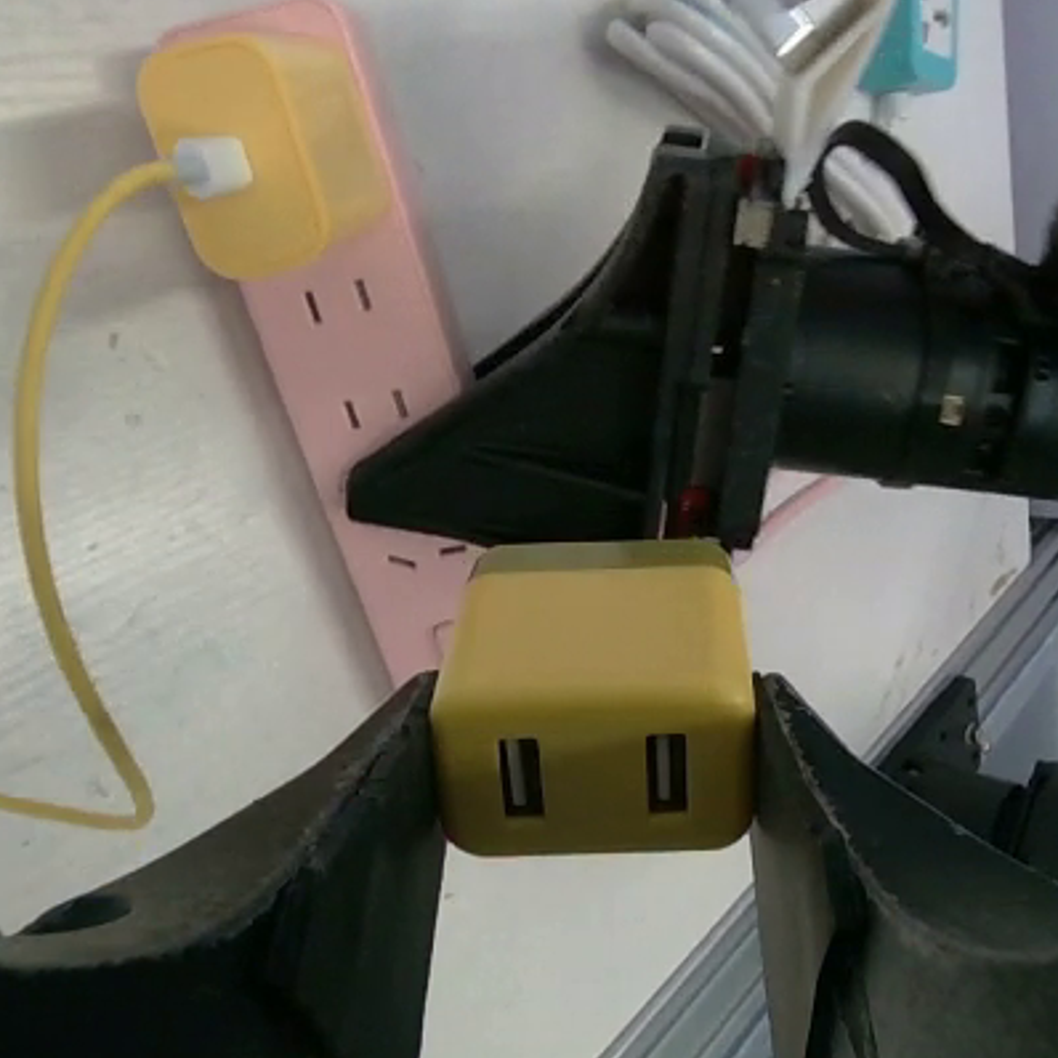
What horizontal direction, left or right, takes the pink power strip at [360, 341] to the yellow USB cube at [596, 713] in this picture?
Right.

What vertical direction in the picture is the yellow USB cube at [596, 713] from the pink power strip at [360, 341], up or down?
Down.

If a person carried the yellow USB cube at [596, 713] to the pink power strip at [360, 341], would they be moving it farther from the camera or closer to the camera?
Farther.

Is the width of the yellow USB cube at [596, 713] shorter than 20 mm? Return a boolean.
False

